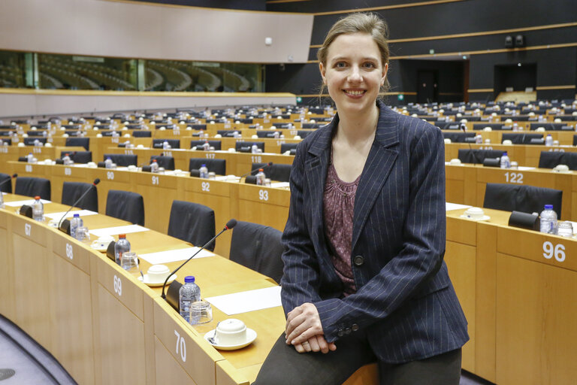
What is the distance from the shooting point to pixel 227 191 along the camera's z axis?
498 centimetres

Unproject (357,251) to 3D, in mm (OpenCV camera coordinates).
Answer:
(175, 150, 1459)

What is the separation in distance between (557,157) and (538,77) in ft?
51.0

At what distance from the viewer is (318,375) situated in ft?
4.49

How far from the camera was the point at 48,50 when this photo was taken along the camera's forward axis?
18125 millimetres

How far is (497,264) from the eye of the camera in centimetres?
270

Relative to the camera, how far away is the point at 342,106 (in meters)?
1.52

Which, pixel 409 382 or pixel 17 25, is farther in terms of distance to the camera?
pixel 17 25

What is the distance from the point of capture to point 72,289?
8.97ft

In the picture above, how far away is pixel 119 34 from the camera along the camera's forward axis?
1947 centimetres

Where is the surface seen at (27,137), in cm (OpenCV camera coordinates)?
(-489, -104, 1072)

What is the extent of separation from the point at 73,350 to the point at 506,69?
20.2m

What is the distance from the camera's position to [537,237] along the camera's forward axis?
8.19ft

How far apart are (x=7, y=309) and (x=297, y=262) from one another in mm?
2846

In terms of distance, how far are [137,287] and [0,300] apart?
2.23m

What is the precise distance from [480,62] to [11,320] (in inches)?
757

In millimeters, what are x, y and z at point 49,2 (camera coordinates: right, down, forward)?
(-7482, -5950, 17938)

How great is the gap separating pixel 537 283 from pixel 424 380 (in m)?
1.36

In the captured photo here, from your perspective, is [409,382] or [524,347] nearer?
[409,382]

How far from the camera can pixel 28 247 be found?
3277mm

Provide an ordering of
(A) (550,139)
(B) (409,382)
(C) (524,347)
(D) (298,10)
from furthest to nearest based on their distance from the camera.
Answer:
(D) (298,10)
(A) (550,139)
(C) (524,347)
(B) (409,382)

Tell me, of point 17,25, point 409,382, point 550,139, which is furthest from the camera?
point 17,25

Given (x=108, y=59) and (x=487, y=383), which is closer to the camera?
(x=487, y=383)
